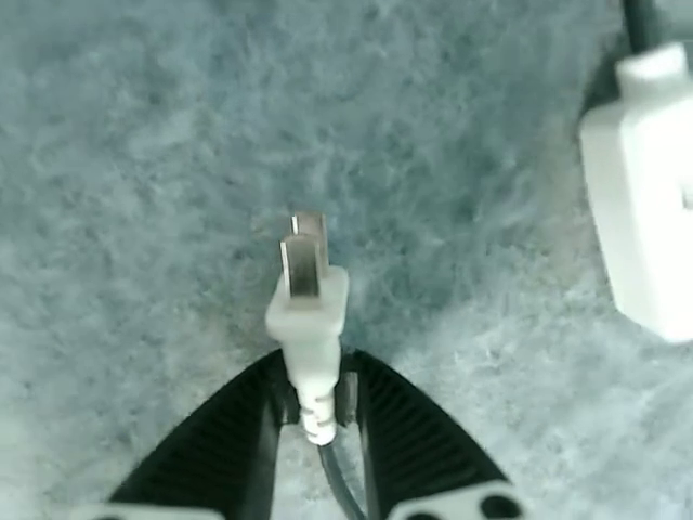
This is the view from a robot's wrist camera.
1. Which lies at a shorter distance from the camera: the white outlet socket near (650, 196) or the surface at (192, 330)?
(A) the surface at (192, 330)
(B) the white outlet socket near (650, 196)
B
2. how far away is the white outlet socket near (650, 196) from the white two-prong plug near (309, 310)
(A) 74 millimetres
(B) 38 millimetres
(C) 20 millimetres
A
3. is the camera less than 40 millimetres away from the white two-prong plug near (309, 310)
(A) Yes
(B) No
B
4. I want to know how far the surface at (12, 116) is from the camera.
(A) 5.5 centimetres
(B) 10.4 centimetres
B
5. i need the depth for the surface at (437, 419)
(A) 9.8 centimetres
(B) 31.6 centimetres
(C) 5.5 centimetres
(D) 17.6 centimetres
A
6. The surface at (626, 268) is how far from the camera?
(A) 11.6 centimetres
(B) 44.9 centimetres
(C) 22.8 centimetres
A
